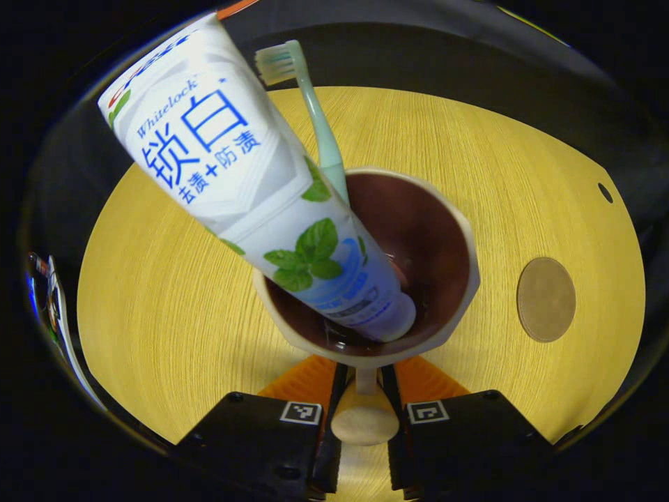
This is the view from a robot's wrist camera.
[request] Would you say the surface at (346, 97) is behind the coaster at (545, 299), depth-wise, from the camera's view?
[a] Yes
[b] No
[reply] a
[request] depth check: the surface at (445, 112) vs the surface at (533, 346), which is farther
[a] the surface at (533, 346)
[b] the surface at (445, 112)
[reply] b
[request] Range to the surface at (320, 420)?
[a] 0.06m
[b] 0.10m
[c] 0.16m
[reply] a
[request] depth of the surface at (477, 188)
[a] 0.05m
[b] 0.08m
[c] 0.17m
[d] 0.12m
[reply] c
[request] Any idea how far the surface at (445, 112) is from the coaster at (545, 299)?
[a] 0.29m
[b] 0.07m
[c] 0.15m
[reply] a
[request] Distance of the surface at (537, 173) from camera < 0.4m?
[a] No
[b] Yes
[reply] b
